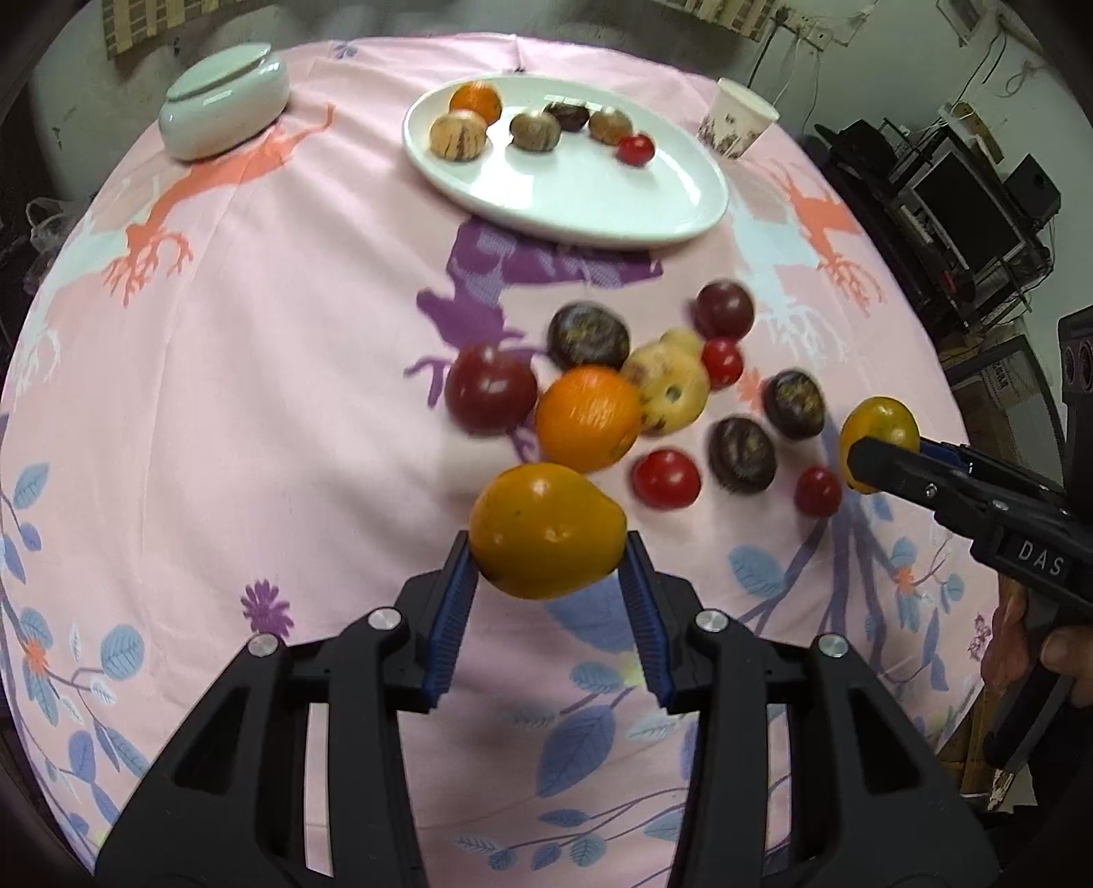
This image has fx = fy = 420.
Question: To focus on the orange near (589, 414) instead of the orange-yellow fruit near (544, 535), should a photographer set the lens farther or nearer?
Answer: farther

Question: A time-of-flight sensor at the camera times light round trips. Which gives the longer round trip: the orange near (589, 414) or the orange-yellow fruit near (544, 535)?
Answer: the orange

